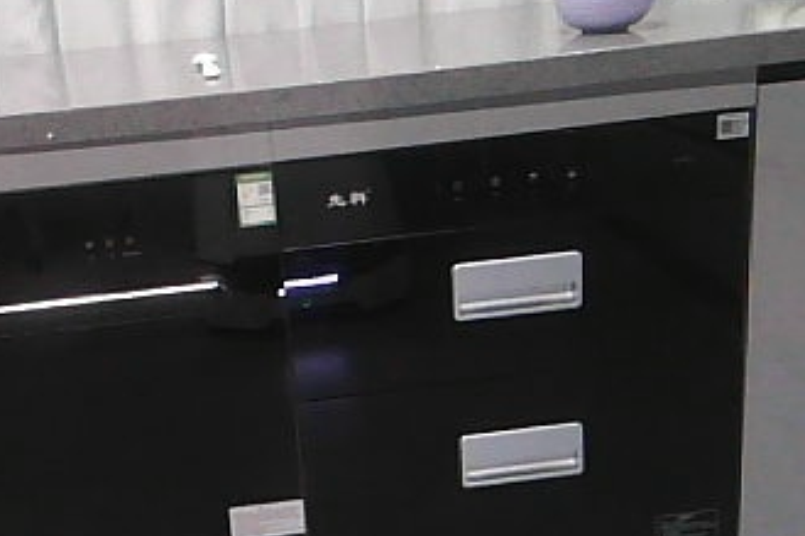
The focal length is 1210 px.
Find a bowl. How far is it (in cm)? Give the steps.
Pixel: (605, 3)
Edge pixels: (560, 11), (655, 2)
Apparent size = √((655 − 560)² + (11 − 2)²) = 95 px
Real size ≈ 11.4 cm
Distance from the camera = focal length × real size ÷ apparent size = 1210 × 11.4 ÷ 95 = 145.2 cm
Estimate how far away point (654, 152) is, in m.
1.469
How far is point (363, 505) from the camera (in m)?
1.606
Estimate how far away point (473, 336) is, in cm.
154.0
